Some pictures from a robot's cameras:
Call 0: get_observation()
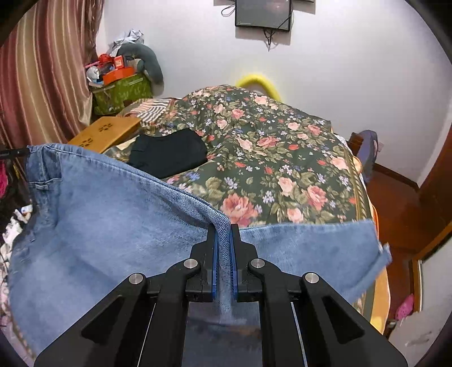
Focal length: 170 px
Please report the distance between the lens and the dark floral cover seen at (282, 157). 16.1 in.
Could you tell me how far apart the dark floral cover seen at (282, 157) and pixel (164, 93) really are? 60.5 in.
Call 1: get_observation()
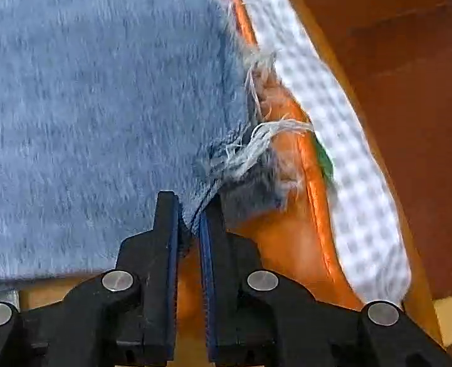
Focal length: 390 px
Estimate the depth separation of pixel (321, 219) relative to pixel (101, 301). 4.7 in.
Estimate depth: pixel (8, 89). 5.4 in.
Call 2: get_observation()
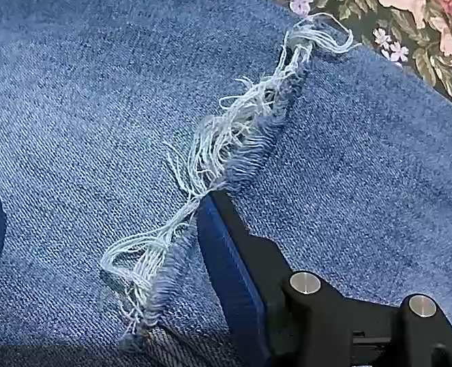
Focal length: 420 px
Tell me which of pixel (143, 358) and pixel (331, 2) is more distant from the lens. Pixel (331, 2).
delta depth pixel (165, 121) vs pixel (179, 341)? 1.4 in.
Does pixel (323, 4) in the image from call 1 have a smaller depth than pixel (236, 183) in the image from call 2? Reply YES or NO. NO.
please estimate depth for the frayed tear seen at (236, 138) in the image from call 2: 5.2 in.
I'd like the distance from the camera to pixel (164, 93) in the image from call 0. 57.9 in.
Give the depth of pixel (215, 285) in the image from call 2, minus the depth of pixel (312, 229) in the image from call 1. -3.4 in.
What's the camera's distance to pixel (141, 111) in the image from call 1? 5.5 in.
